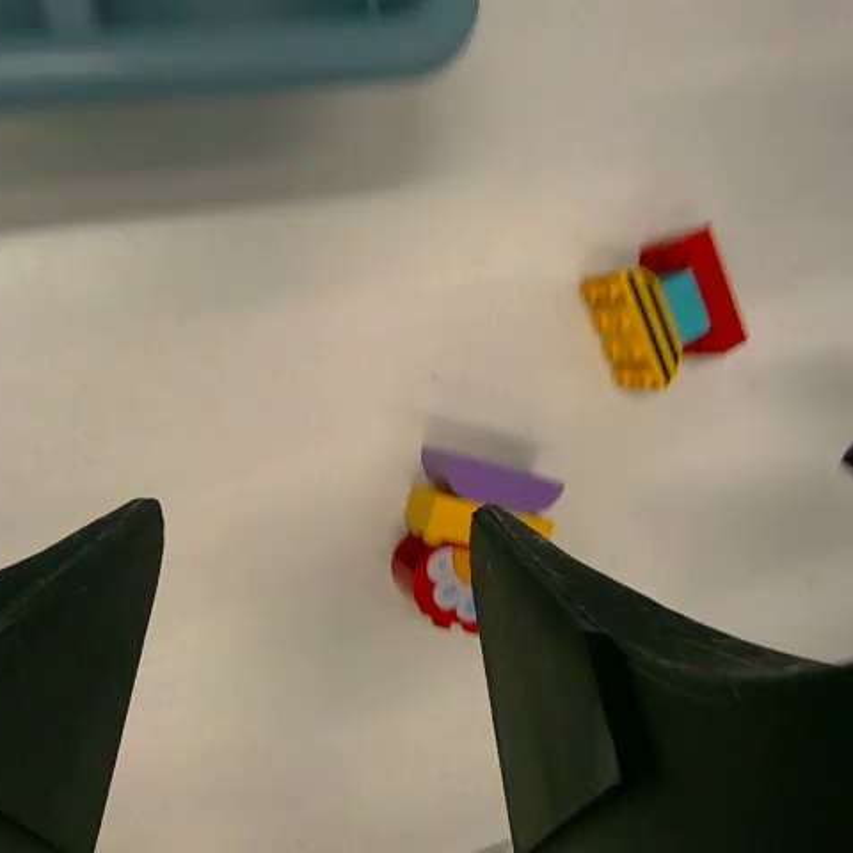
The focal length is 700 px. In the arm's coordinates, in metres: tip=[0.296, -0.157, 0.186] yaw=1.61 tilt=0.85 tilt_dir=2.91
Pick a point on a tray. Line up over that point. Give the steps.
Tray: at (130, 63)
Spot straight below the gripper: (214, 446)
Gap right in the image ≈ -0.034 m
Gap up in the image ≈ 0.125 m
Image right, in the arm's axes = (cos(yaw), sin(yaw)) = (cos(1.61), sin(1.61)) = (-0.039, 0.999)
Image up, in the arm's axes = (-sin(yaw), cos(yaw)) = (-0.999, -0.039)
Move = gap right × image right + gap up × image up = -0.034 × (-0.039, 0.999) + 0.125 × (-0.999, -0.039) = (-0.124, -0.039) m
Goal = tip + move = (0.296, -0.157) + (-0.124, -0.039) = (0.172, -0.196) m
Length of the move = √((-0.124)² + (-0.039)²) = 0.130 m
Already lined up (within 0.02 m)? 0.130 ≥ 0.02, so no
